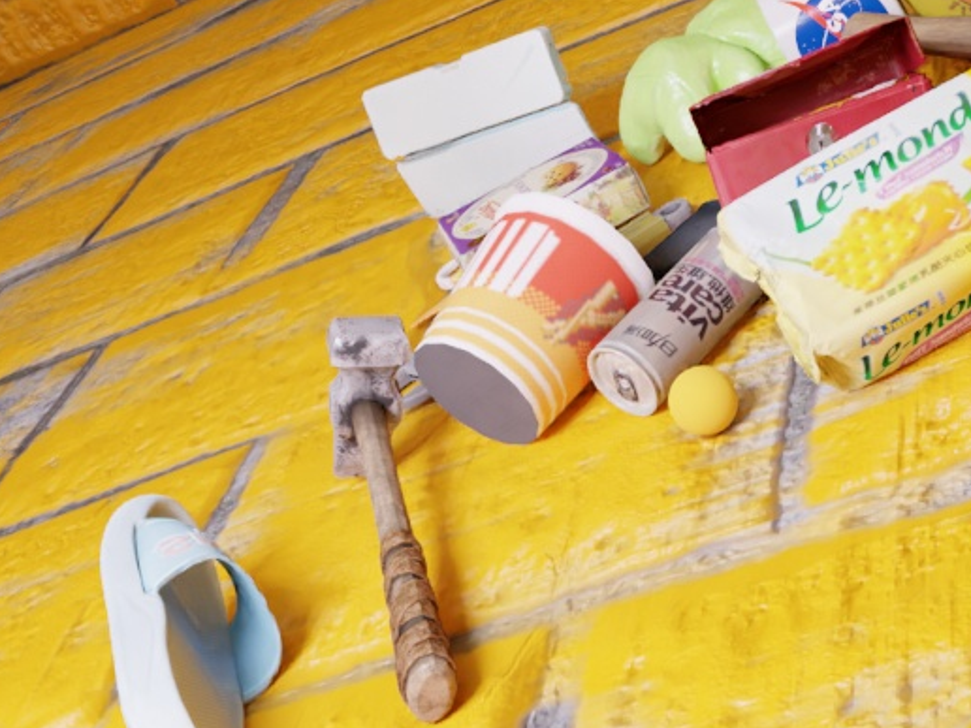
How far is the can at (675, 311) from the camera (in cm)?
108.5
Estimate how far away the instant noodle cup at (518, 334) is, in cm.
111.3
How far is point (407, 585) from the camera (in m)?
0.976
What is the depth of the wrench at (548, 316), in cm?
125.9
